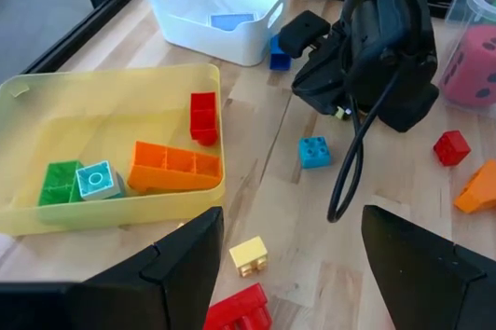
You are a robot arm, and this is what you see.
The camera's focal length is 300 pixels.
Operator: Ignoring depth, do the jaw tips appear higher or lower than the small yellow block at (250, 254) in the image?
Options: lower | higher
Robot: higher
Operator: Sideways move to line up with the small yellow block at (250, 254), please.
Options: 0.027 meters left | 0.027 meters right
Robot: 0.027 meters left
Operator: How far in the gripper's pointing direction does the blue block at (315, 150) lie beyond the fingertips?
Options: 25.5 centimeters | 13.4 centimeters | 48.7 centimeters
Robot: 25.5 centimeters
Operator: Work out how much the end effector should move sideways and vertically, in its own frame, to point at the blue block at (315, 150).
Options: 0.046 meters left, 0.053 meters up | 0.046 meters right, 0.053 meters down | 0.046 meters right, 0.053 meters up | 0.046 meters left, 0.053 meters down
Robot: 0.046 meters right, 0.053 meters down
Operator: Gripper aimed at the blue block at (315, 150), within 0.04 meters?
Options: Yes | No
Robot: No
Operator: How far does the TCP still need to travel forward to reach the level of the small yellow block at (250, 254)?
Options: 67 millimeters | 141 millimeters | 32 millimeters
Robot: 141 millimeters
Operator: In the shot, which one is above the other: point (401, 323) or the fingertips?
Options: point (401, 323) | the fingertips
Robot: the fingertips
